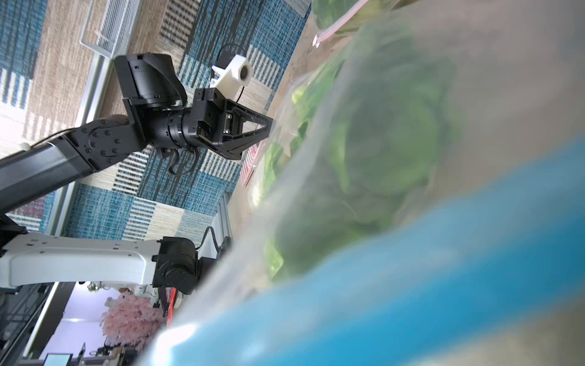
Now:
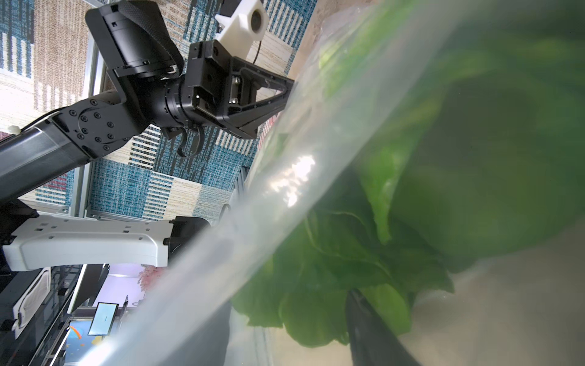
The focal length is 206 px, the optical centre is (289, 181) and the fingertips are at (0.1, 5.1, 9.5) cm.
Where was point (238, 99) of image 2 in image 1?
[230, 130]
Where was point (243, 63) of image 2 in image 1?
[234, 104]
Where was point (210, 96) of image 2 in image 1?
[208, 127]
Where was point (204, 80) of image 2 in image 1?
[206, 116]
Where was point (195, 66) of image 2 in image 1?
[199, 105]
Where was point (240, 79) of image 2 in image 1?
[232, 115]
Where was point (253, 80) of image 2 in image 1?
[241, 116]
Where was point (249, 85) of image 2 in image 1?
[238, 120]
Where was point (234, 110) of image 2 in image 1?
[227, 138]
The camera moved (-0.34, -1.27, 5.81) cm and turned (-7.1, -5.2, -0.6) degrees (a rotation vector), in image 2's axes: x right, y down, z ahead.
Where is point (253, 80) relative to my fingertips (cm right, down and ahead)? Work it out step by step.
Match in image 1: (241, 116)
Lens distortion: small, but non-square pixels can throw off triangulation
Estimated depth ~ 23.2 cm
Right of the camera ~ -4.1 cm
Down from the camera ~ -10.6 cm
Offset = (right, down, depth) - fingertips = (-4.1, -10.6, 23.2) - (0.1, 5.1, 9.5) = (-4.2, -15.7, 13.7) cm
If I closed now, would that point be between the fingertips? no
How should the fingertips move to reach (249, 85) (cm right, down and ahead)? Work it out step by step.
Match in image 1: (238, 120)
Lens distortion: small, but non-square pixels can throw off triangulation
Estimated depth ~ 23.2 cm
Right of the camera ~ -4.5 cm
Down from the camera ~ -10.1 cm
Offset = (right, down, depth) - fingertips = (-4.5, -10.1, 23.2) - (0.1, 5.1, 9.5) = (-4.6, -15.2, 13.7) cm
If I closed now, would that point be between the fingertips? no
